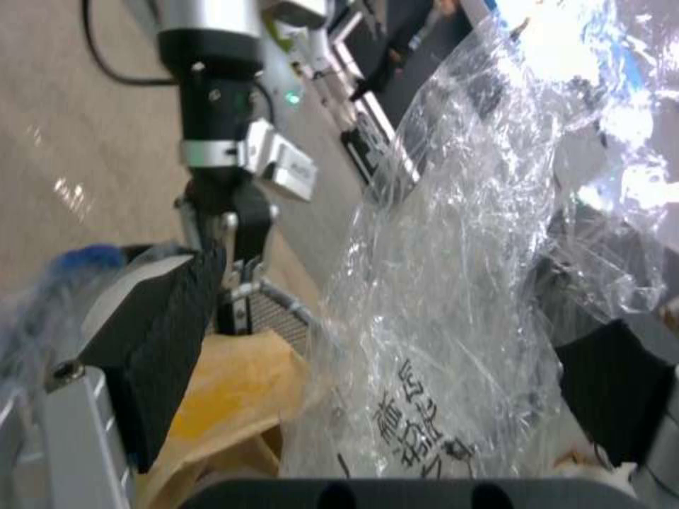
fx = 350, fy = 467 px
(1) Let me know whether the surface at column 211, row 27 is farther from the camera than 27 centimetres. Return JSON.
Solution: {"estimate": false}
(2) Let me know whether the surface at column 369, row 139 is farther from the camera than 200 centimetres. Return JSON.
Solution: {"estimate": true}
(3) Let me know whether the surface at column 177, row 29 is farther from the camera than 50 centimetres. Return JSON.
Solution: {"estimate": false}
(4) Let me know whether the surface at column 79, row 172 is farther from the camera than 32 centimetres. Return JSON.
Solution: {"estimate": true}
(5) Let me know whether the surface at column 306, row 233 is farther from the camera than 87 centimetres. Return JSON.
Solution: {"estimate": true}
(6) Let me know whether the surface at column 167, row 417 is farther from the camera than 20 centimetres. Return JSON.
Solution: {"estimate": false}
(7) is the surface at column 160, row 305 further away than 14 centimetres from cam
Return JSON.
Solution: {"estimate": false}
(8) Tell me the distance between the surface at column 369, row 139 and the surface at column 177, row 29. [cm] Roughly is fine. Return JSON.
Solution: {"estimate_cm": 283}
